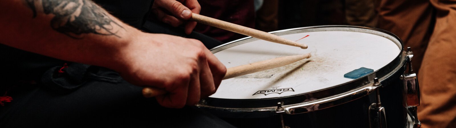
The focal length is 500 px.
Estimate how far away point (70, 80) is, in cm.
81.2
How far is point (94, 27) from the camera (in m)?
0.661
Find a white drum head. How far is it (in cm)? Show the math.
Position in the image: (305, 70)
Edge pixels: (209, 96), (397, 46)
Apparent size = sqrt((397 - 209)^2 + (96 - 46)^2) = 195 px
True size: about 35.2 cm
Depth = focal length * true size / apparent size = 500 * 35.2 / 195 = 90.3 cm
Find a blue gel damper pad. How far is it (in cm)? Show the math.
Position in the image: (358, 73)
Edge pixels: (343, 76), (373, 69)
Apparent size = sqrt((373 - 343)^2 + (76 - 69)^2) = 31 px
True size: about 5.0 cm
Depth = focal length * true size / apparent size = 500 * 5.0 / 31 = 80.6 cm
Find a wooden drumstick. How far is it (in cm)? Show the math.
Position in the image: (242, 71)
Edge pixels: (143, 94), (309, 54)
Apparent size = sqrt((309 - 143)^2 + (94 - 54)^2) = 171 px
True size: about 27.5 cm
Depth = focal length * true size / apparent size = 500 * 27.5 / 171 = 80.4 cm
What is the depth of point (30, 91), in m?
0.804
